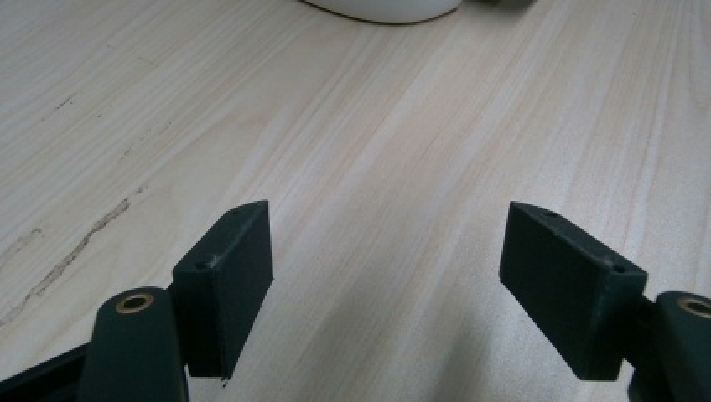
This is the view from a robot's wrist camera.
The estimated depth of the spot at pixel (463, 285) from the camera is 0.129 m.
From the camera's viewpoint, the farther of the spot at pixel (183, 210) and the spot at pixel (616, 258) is the spot at pixel (183, 210).
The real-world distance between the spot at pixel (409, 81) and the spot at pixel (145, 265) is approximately 0.144 m.
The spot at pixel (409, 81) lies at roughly 0.181 m from the camera.
